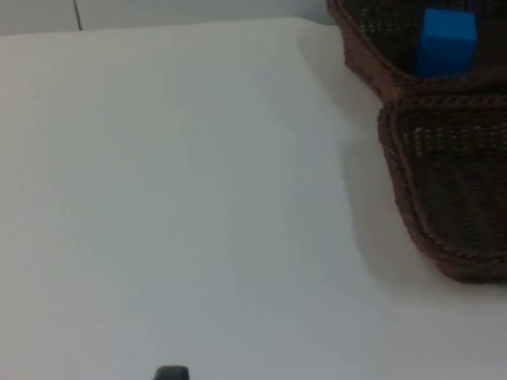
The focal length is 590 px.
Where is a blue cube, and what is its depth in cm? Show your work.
Pixel: (448, 43)
Endpoints: (419, 42), (475, 47)
Apparent size = sqrt((475 - 419)^2 + (47 - 42)^2) = 56 px
True size: about 5.3 cm
Depth = focal length * true size / apparent size = 590 * 5.3 / 56 = 55.8 cm
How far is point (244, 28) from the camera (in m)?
0.743
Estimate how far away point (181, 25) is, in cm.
75.1
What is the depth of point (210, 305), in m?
0.478
